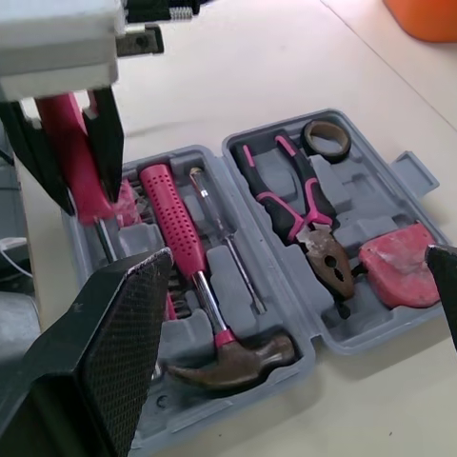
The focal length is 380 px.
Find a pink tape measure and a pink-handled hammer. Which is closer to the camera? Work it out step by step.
Pink tape measure: pixel (398, 263), depth ≈ 25.7 cm
Pink-handled hammer: pixel (232, 357), depth ≈ 22.0 cm
Compare the depths: 22.0 < 25.7
Closer: pink-handled hammer
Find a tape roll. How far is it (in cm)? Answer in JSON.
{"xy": [327, 138], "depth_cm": 33.7}
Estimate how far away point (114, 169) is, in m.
0.205
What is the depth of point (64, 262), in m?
0.264
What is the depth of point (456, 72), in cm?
42.1
